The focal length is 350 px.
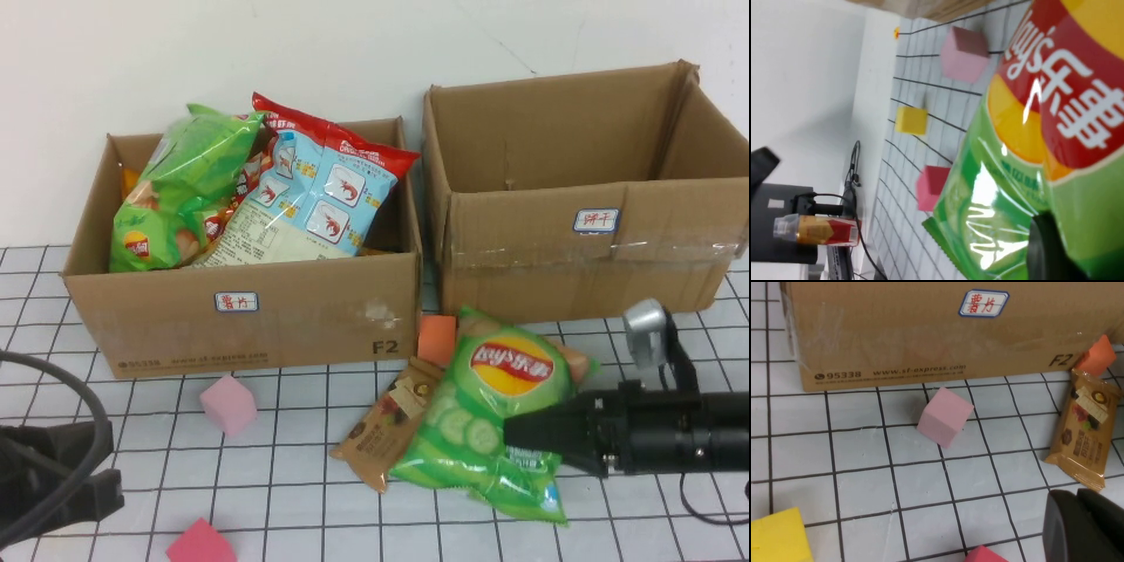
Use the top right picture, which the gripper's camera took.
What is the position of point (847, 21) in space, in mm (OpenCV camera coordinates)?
(-315, -448, 1263)

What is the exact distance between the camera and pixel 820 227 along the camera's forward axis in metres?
0.804

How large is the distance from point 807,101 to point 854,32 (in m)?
0.299

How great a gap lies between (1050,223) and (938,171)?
0.272 m

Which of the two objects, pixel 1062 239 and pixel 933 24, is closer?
pixel 1062 239

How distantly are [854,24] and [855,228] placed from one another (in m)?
0.777

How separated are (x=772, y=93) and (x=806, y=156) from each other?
24.7 centimetres

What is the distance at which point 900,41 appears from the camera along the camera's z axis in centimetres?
61.6

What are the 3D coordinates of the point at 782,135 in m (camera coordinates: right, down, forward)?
(-0.541, -0.041, 1.255)

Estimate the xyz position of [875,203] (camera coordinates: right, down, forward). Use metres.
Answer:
(-0.121, 0.110, 0.703)

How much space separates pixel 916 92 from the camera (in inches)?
20.07

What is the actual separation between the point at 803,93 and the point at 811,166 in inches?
10.59

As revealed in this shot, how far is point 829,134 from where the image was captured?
131.3 centimetres

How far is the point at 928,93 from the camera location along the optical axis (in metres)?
0.467

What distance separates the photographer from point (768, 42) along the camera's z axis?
3.868 feet

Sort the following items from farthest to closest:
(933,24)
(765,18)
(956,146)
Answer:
(765,18) → (933,24) → (956,146)

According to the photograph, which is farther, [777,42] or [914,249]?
[777,42]

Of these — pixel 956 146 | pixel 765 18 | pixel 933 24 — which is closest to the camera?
pixel 956 146

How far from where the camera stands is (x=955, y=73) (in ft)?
1.132

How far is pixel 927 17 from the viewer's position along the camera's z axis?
1.283 feet

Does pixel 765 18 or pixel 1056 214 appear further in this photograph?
pixel 765 18

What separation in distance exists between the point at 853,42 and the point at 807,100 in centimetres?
26.7

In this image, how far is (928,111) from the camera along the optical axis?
459 mm
